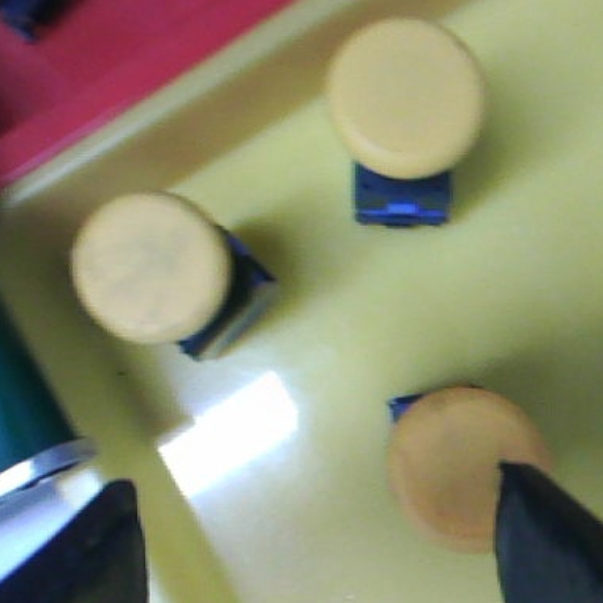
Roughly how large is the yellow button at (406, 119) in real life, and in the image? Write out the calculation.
Real size ≈ 3.7 cm
Opposite edges: (406, 19), (406, 177)
Apparent size = 177 − 19 = 158 px
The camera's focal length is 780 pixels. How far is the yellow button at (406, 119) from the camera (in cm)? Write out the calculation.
Distance from the camera = focal length × real size ÷ apparent size = 780 × 3.7 ÷ 158 = 18.3 cm
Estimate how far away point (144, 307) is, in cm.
18.9
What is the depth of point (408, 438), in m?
0.181
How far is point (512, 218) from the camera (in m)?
0.258
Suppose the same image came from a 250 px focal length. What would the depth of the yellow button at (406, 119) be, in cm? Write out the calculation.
Distance from the camera = focal length × real size ÷ apparent size = 250 × 3.7 ÷ 158 = 5.9 cm
